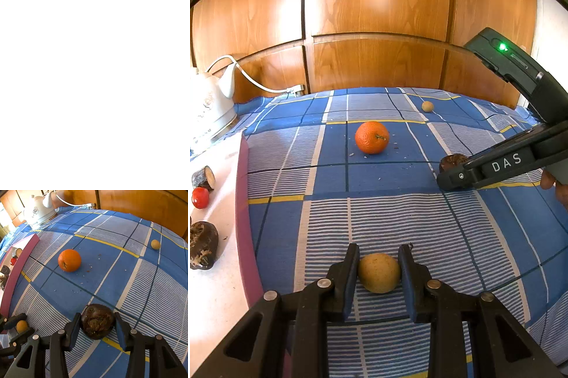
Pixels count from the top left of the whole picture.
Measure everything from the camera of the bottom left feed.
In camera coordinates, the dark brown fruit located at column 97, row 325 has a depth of 9 centimetres.
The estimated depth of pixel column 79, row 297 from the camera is 14 centimetres.
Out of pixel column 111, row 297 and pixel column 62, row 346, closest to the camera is pixel column 62, row 346.
